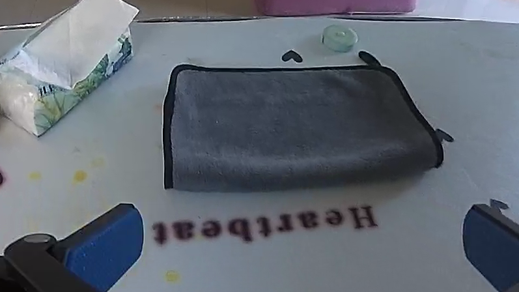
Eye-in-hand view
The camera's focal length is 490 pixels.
| straight-line distance the grey towel seen at (255,127) to the tissue pack seen at (42,80) (cm) | 24.1 |
| camera proximity the tissue pack seen at (42,80) vs the grey towel seen at (255,127) | tissue pack |
| the grey towel seen at (255,127) real-world length (cm) | 29.7 |
